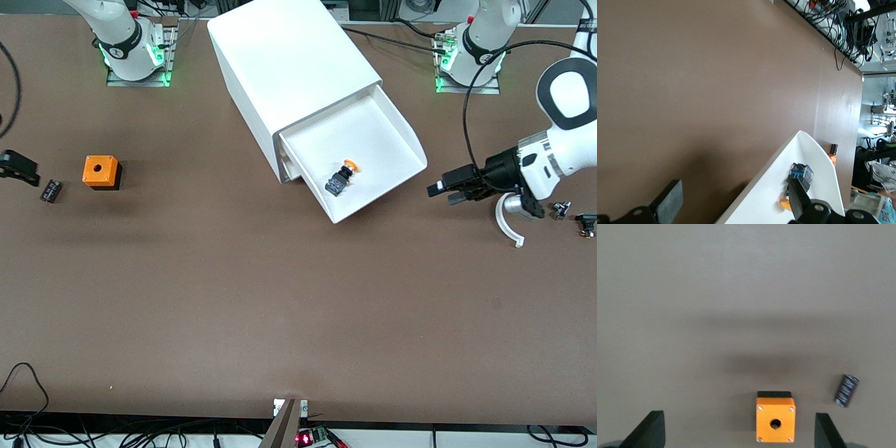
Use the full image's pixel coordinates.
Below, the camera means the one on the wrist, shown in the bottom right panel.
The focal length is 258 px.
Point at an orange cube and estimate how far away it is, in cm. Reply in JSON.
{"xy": [775, 418], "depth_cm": 48.1}
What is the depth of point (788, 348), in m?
0.52
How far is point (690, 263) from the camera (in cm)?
48.9
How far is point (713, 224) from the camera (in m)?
0.48
